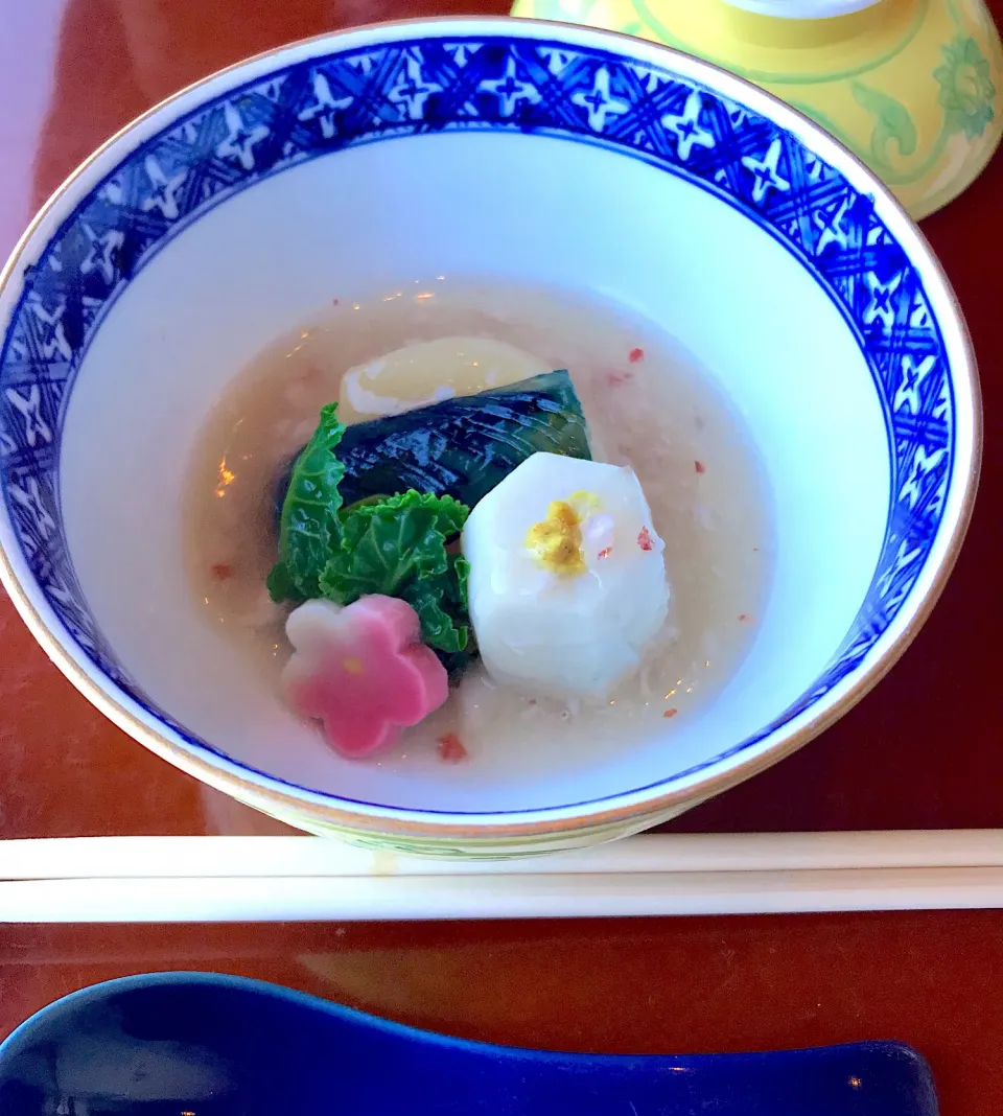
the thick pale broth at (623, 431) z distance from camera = 10.3 inches.
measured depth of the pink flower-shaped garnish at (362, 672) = 8.5 inches.
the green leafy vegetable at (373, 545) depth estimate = 8.6 inches.
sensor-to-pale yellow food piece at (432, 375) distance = 10.1 inches.
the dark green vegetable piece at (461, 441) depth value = 9.5 inches.
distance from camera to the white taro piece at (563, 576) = 8.2 inches.
